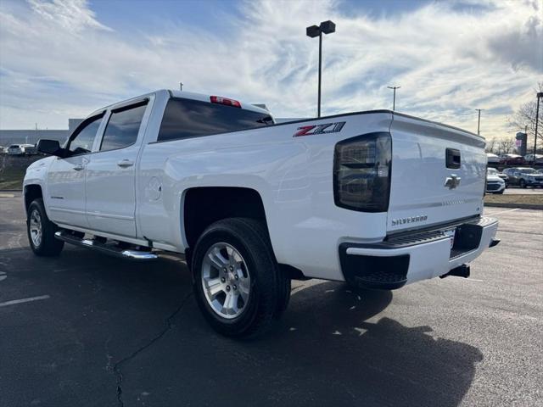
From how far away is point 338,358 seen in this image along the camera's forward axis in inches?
122

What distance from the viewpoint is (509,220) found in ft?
39.1

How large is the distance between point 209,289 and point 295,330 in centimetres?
82

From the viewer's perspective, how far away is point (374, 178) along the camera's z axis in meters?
2.59

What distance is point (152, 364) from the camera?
9.75 ft

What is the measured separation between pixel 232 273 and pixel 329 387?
114 centimetres

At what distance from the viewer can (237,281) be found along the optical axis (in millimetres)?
3340

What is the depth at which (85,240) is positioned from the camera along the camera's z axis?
509 centimetres

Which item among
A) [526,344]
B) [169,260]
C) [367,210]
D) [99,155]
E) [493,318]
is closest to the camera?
[367,210]

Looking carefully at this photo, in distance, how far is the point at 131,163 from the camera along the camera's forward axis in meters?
4.23

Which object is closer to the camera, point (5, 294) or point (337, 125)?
point (337, 125)

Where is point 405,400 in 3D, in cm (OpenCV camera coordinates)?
(80, 118, 253)

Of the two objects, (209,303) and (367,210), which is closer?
(367,210)

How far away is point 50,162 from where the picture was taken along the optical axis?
614 centimetres

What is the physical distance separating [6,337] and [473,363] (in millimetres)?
3595

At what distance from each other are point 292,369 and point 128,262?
388cm

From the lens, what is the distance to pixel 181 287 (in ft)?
16.1

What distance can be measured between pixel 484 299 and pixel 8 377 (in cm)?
435

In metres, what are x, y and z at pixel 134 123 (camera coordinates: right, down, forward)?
(-1.48, -0.87, 4.56)

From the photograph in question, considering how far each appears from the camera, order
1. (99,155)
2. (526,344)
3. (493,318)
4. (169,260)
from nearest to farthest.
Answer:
1. (526,344)
2. (493,318)
3. (99,155)
4. (169,260)

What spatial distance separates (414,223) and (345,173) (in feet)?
2.35

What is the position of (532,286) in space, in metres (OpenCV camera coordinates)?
(3.10, 0.98, 5.02)
